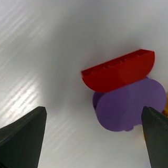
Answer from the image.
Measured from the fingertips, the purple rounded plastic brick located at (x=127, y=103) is 0.040m away.
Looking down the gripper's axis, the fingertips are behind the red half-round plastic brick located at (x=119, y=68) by 0.040m.
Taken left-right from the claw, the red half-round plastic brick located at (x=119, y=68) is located 0.022m to the right.
